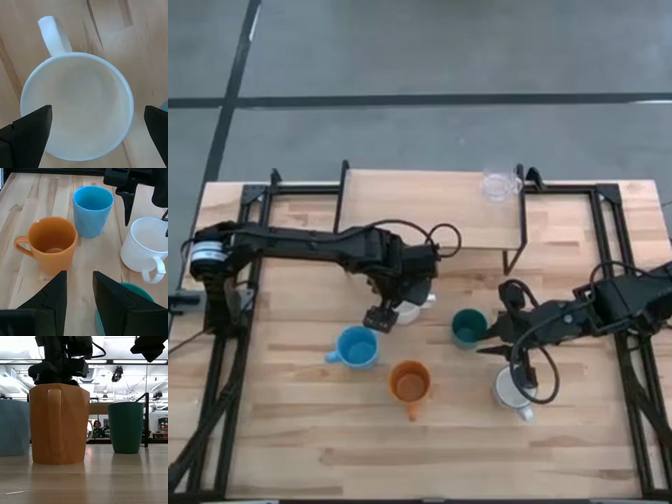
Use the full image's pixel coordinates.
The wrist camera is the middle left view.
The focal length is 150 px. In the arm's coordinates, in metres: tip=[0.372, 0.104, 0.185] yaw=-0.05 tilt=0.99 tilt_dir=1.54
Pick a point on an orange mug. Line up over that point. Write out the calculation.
Orange mug: pixel (53, 242)
Spot straight below the gripper: (77, 327)
Gap right in the picture ≈ -0.047 m
Gap up in the picture ≈ 0.158 m
Picture right, in the arm's axes = (cos(yaw), sin(yaw)) = (cos(-0.05), sin(-0.05)) = (0.999, -0.050)
Picture up, in the arm's axes = (-sin(yaw), cos(yaw)) = (0.050, 0.999)
Move = gap right × picture right + gap up × picture up = -0.047 × (0.999, -0.050) + 0.158 × (0.050, 0.999) = (-0.039, 0.160) m
New position = tip + move = (0.372, 0.104) + (-0.039, 0.160) = (0.333, 0.264) m
Distance to move = √((-0.039)² + 0.160²) = 0.165 m
Lined up before moving (within 0.02 m)? 0.165 ≥ 0.02, so no
